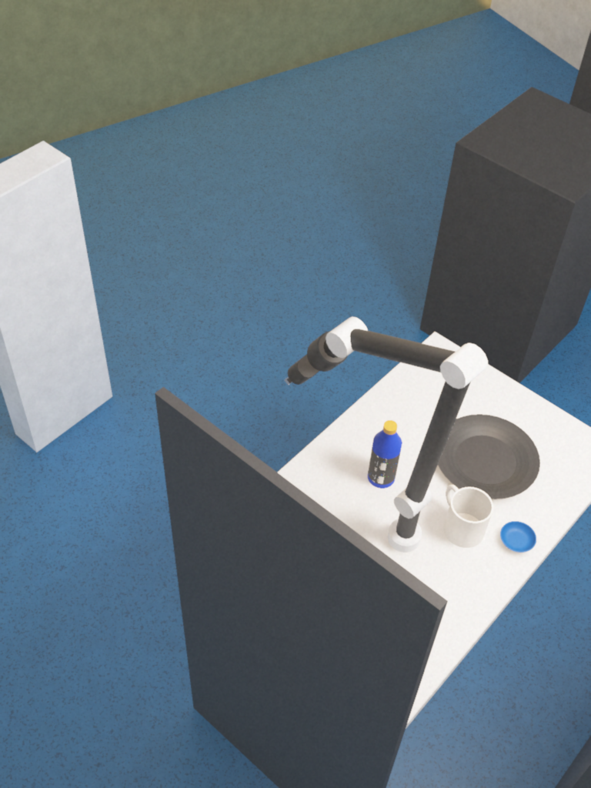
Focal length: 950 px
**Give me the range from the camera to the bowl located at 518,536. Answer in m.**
The bowl located at 518,536 sits about 2.07m away.

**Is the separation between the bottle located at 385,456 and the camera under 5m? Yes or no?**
yes

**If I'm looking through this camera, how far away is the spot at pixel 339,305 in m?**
The spot at pixel 339,305 sits about 3.69m away.

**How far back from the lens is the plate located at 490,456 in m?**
Roughly 2.21m from the viewpoint.

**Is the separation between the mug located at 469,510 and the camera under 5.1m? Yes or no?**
yes

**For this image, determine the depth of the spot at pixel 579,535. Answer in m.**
About 3.05m from the camera.

